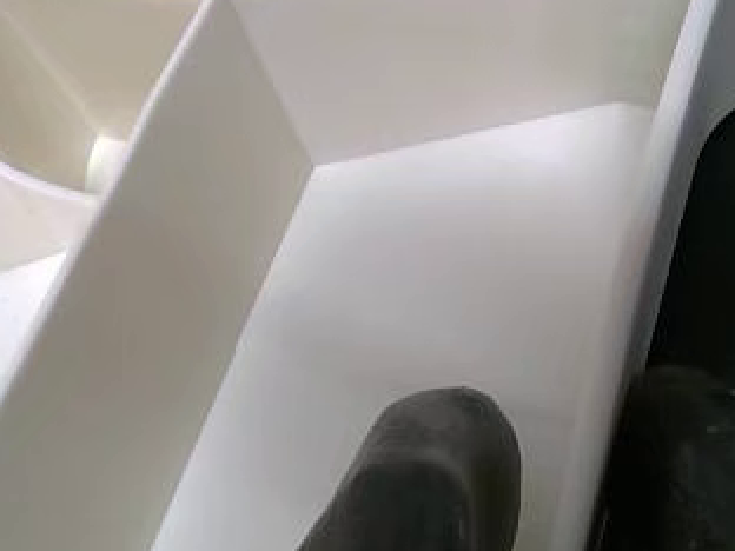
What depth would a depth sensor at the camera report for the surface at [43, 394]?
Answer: 11.3 cm
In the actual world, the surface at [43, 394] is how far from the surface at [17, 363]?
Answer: 0.6 cm
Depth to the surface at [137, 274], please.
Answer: 12.7 cm
